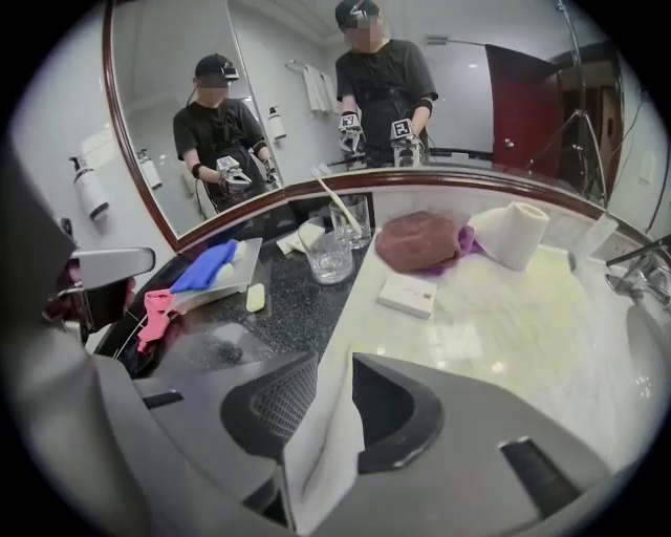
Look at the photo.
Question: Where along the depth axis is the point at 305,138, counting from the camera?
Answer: 816 millimetres

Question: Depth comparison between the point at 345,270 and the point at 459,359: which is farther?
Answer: the point at 345,270

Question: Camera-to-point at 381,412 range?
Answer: 70 millimetres

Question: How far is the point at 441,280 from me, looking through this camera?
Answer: 223 millimetres

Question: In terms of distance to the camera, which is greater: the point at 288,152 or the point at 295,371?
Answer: the point at 288,152

